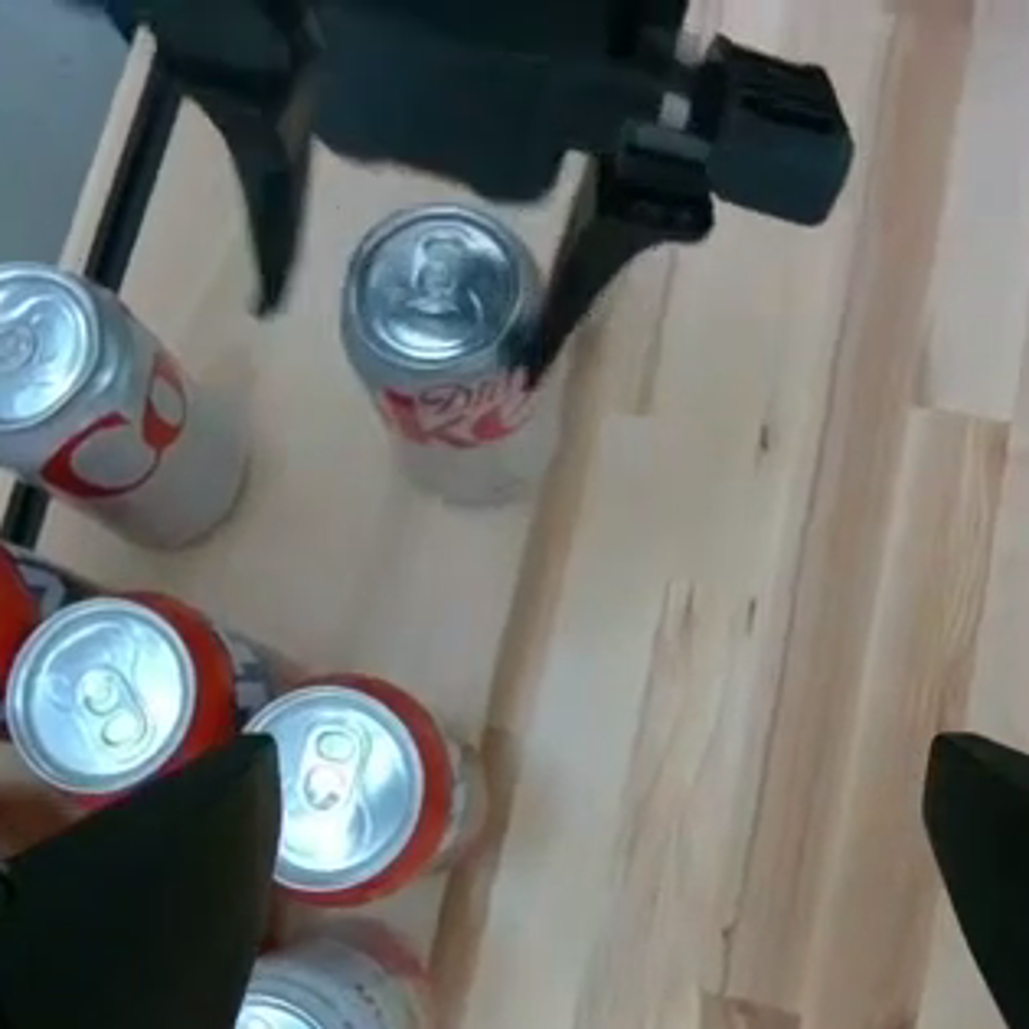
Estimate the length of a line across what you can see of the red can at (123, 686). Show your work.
Real size ~ 6.3 cm
Edges: (11, 737), (223, 641)
Apparent size = sqrt((223 - 11)**2 + (737 - 641)**2) = 233 px
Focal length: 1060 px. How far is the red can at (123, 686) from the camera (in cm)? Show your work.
Distance from the camera = focal length * real size / apparent size = 1060 * 6.3 / 233 = 28.7 cm
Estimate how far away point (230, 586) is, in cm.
42.9
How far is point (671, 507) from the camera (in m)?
0.46
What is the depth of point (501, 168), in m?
0.22
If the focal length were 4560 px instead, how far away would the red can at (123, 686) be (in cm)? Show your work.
Distance from the camera = focal length * real size / apparent size = 4560 * 6.3 / 233 = 123.3 cm
